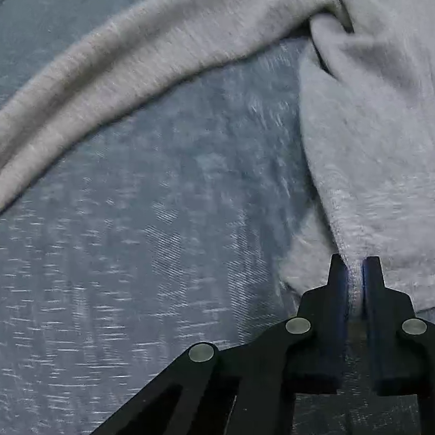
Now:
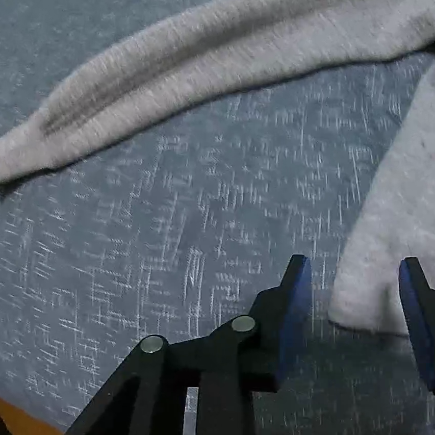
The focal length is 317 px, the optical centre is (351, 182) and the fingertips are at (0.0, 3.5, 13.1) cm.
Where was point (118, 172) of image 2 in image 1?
[18, 228]
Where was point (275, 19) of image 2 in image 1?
[131, 45]
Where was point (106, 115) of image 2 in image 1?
[2, 178]
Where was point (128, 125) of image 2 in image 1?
[19, 183]
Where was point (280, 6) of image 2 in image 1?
[133, 32]
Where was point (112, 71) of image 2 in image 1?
out of view
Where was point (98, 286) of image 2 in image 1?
[19, 333]
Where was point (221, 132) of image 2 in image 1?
[89, 172]
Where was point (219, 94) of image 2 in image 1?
[84, 135]
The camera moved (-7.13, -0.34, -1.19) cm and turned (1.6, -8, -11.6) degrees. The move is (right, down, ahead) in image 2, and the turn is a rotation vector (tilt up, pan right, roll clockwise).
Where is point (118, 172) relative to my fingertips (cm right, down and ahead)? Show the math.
Match in image 1: (18, 228)
Lens distortion: too large to triangulate
Depth by eye ~ 17.9 cm
Right of the camera ~ -16.5 cm
Down from the camera ~ -0.7 cm
From the fingertips = (right, down, depth) - fingertips = (-16.5, -0.7, 17.9) - (0.0, 3.5, 13.1) = (-16.5, -4.2, 4.8) cm
Would closing now pinch that exact spot? no
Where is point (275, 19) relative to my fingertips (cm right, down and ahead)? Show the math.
Match in image 1: (131, 45)
Lens distortion: too large to triangulate
Depth by eye ~ 26.0 cm
Right of the camera ~ -7.1 cm
Down from the camera ~ -15.1 cm
From the fingertips = (right, down, depth) - fingertips = (-7.1, -15.1, 26.0) - (0.0, 3.5, 13.1) = (-7.1, -18.6, 12.9) cm
Would closing now pinch that exact spot? no
